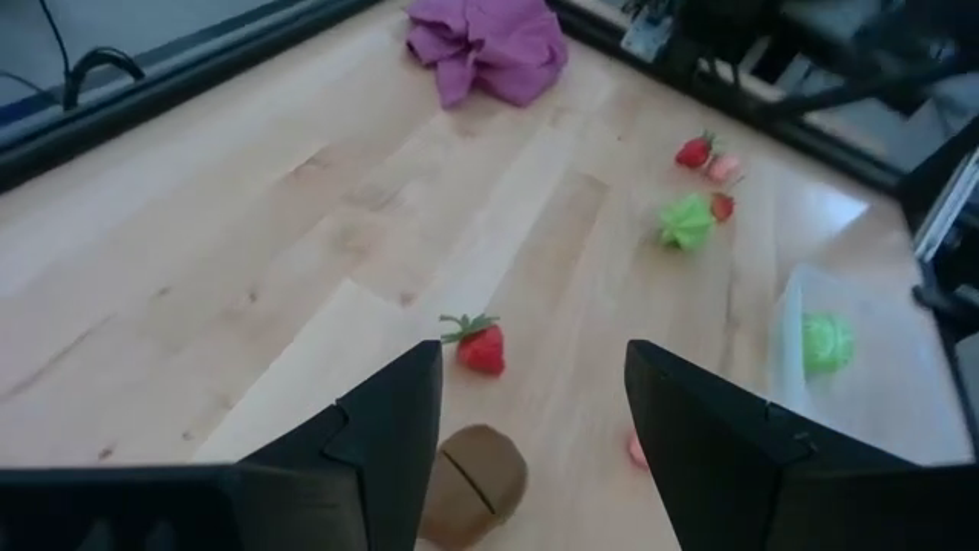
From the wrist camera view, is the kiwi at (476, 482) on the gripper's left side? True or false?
true
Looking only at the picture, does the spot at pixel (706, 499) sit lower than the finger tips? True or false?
True.
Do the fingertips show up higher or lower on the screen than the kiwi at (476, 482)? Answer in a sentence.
In the frame, the fingertips appear higher than the kiwi at (476, 482).
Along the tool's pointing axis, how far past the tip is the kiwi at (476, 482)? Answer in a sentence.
The axial distance from the jaws to the kiwi at (476, 482) is 9.6cm.
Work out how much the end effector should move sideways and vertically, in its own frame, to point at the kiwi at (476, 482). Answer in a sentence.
To line the gripper up with the kiwi at (476, 482) in its own frame, it should move 1.9cm left and 11.9cm down.
